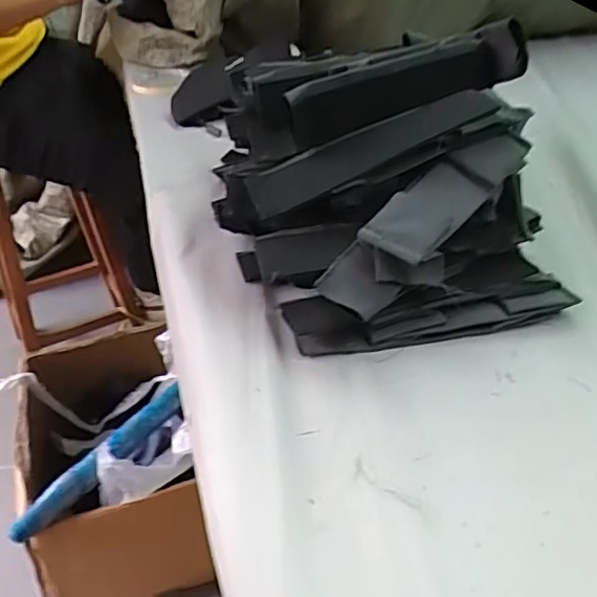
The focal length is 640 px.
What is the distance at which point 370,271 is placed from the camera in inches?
17.07

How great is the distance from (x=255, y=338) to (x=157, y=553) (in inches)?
35.38

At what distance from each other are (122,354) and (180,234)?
0.687 metres

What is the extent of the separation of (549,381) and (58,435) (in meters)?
0.986

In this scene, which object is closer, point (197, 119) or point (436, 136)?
point (436, 136)

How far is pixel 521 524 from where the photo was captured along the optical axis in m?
0.330

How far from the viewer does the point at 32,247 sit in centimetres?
181.8

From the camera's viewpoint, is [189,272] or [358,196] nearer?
[358,196]

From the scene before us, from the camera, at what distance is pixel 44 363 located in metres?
1.190

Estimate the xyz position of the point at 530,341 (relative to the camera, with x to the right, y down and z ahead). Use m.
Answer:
(0.162, 0.030, 0.447)

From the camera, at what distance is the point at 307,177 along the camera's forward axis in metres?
0.470

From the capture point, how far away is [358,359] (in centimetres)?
43.5

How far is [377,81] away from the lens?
1.594ft

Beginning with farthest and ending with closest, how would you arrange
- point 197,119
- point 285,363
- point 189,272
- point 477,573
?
point 197,119, point 189,272, point 285,363, point 477,573

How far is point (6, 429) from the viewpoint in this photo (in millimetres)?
1339

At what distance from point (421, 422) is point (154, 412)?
27.16 inches

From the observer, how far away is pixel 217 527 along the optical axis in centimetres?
33.8

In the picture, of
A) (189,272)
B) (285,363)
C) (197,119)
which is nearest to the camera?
(285,363)

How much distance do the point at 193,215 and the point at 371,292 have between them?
0.773 feet

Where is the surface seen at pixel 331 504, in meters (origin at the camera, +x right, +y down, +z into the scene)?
(0.018, 0.110, 0.343)

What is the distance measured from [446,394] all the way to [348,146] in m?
0.199

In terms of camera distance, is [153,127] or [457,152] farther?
[153,127]

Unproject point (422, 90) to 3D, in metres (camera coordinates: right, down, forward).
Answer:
(0.097, -0.162, 0.496)
